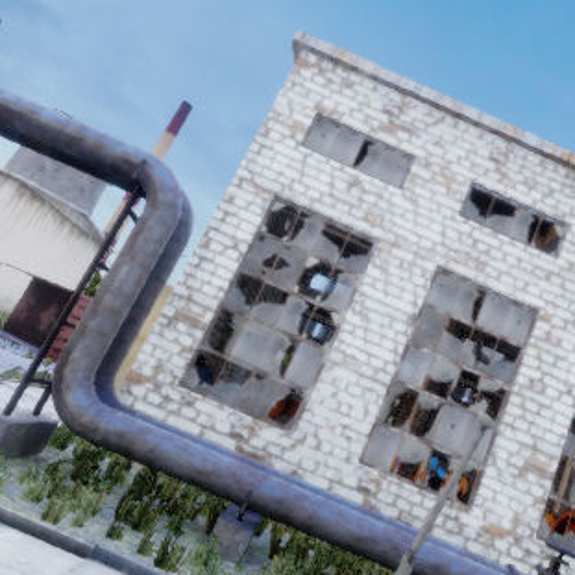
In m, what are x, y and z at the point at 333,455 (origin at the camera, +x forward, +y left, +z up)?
(13.85, -1.17, -3.84)

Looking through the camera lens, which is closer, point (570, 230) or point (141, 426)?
point (141, 426)

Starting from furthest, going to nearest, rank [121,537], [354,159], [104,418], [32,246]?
1. [32,246]
2. [354,159]
3. [104,418]
4. [121,537]

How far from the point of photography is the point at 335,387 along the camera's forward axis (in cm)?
1415

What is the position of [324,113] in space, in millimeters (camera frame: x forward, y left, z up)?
(15549, -1068, 4635)

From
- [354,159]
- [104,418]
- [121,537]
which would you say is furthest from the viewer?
[354,159]

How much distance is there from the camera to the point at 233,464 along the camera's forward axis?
973 centimetres

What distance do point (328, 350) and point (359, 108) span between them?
647cm

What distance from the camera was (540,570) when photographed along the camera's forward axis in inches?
398

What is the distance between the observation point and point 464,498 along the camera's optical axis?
22470 millimetres

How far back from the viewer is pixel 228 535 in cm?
944

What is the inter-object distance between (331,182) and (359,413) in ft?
19.1

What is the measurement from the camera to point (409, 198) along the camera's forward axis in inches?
590

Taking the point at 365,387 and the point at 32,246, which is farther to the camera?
the point at 32,246

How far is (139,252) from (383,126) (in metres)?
7.98

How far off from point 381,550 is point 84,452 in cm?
567

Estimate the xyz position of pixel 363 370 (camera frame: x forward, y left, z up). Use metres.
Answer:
(14.19, -1.91, -1.96)

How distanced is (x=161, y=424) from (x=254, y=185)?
6.66m

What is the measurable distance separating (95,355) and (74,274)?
140 feet

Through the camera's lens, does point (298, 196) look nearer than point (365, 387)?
No

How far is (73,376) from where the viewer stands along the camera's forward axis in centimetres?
1002

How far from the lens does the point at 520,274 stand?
14449mm

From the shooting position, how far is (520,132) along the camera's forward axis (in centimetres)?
1497
